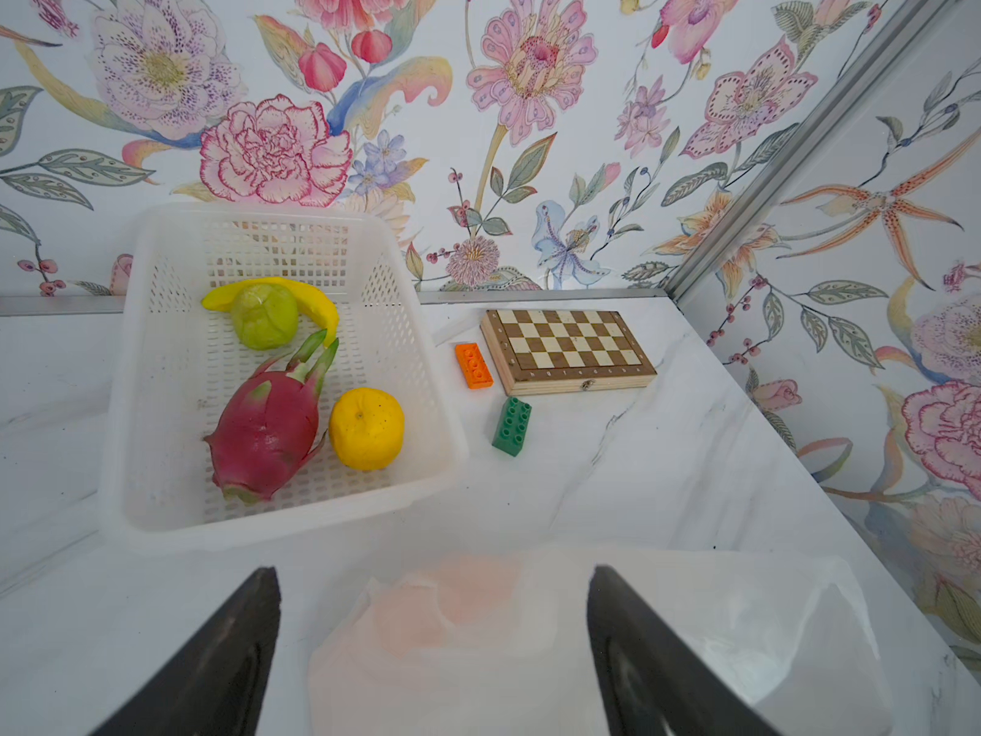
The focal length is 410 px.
I want a half-size crop that excludes the part of the white basket seen at (119, 446). Which half do I discard, right or left? -> left
Which side of the banana seen at (316, 305) would I tap, right or left as seen in the image, to move it farther from the green brick seen at (512, 425)? -> right
Right or left: which direction should I push the white basket seen at (119, 446) to close its gap with the photo's centre line? -> right
Reading the camera's view from left to right, is the gripper reached after the banana seen at (316, 305)? -> yes
Which vertical line of a 3x3 composition grid lies farther from the green fruit seen at (266, 314): left or right? -> right
Which fits the blank to make this false, farther from or closer to: 'the banana seen at (316, 305) is ___ the camera than the dragon fruit seen at (266, 433)'? -> closer to
